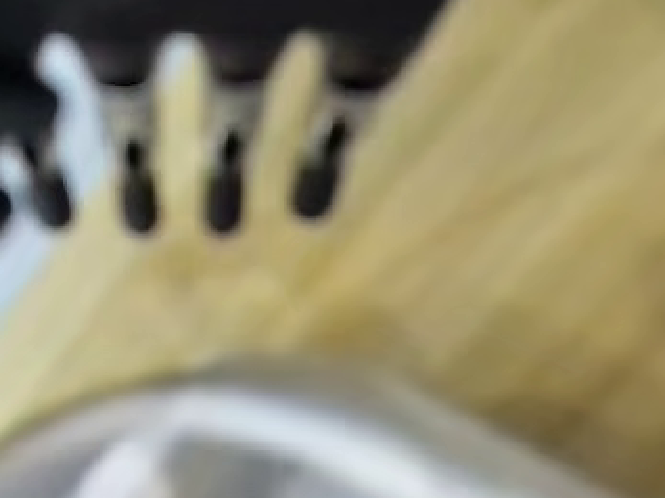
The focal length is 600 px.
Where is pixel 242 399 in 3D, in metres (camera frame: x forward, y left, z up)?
(0.110, 0.016, -0.028)

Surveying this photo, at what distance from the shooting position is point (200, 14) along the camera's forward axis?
74 millimetres

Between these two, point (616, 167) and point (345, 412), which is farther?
point (616, 167)

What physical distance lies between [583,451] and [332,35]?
179 millimetres

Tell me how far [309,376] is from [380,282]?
0.043m

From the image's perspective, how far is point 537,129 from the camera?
22.7 cm

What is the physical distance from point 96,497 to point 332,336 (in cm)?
10.8

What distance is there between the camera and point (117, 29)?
0.072 meters

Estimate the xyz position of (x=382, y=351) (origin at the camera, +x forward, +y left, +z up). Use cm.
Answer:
(23.0, -1.8, -3.8)

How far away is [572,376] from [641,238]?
0.048m

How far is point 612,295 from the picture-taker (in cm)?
21.9

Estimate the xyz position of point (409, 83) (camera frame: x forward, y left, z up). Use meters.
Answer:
(0.233, -0.025, 0.057)

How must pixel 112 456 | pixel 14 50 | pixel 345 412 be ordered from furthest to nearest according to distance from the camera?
pixel 112 456, pixel 345 412, pixel 14 50

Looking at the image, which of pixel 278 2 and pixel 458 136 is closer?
pixel 278 2

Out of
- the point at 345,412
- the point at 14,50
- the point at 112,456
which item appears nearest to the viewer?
the point at 14,50

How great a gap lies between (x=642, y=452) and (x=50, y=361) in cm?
22.1

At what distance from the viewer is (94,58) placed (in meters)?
0.082

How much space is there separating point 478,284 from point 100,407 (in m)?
0.151

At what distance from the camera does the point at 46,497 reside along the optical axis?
140 millimetres

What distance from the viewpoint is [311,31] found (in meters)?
0.086

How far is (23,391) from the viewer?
0.243 meters

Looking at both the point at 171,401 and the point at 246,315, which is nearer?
the point at 171,401

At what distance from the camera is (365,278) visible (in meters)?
0.233
